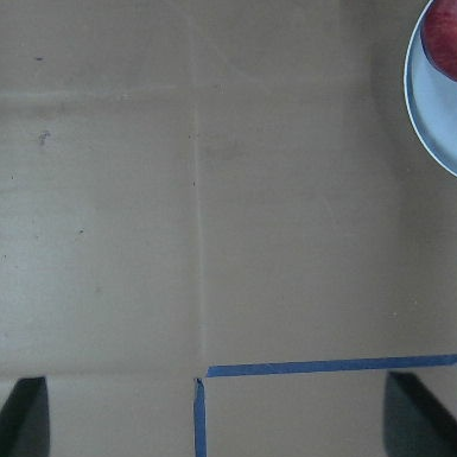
- L/R offset from the fingertips to the plate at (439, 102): 19.6 centimeters to the right
- jaw tips to the plate forward along the approach axis: 28.7 centimeters
